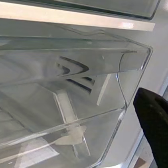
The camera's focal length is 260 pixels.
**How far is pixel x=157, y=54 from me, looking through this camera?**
282 mm.

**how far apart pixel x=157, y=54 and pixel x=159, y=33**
23 mm.

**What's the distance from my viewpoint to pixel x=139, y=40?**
262 mm.

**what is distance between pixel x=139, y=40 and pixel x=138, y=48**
8 mm.

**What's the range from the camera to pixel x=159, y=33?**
270 mm.

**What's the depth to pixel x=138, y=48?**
263 mm.

